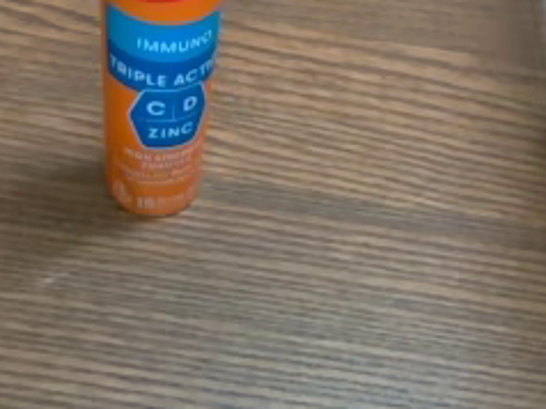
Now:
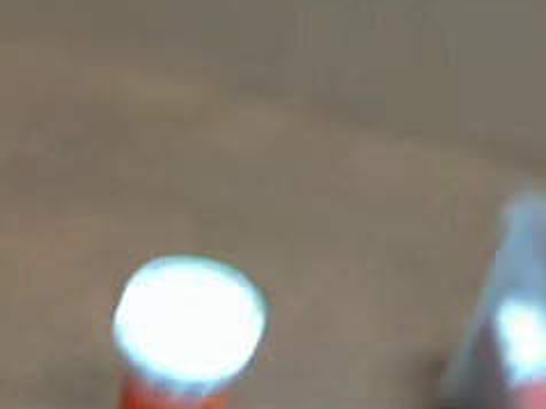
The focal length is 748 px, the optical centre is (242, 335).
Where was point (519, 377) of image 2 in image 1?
out of view
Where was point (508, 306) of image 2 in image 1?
out of view
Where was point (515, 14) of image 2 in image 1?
out of view
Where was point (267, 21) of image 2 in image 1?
out of view
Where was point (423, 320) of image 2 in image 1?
out of view
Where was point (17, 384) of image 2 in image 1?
out of view
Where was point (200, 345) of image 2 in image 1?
out of view
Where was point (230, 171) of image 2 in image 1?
out of view
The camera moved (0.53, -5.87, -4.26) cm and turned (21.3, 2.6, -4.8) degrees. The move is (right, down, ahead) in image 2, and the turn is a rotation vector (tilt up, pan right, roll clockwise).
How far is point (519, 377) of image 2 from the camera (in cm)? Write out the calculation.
In image 1: out of view, so can't triangulate
Estimated depth ≈ 31.4 cm
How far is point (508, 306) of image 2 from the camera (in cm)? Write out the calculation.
In image 1: out of view, so can't triangulate
Estimated depth ≈ 33.4 cm
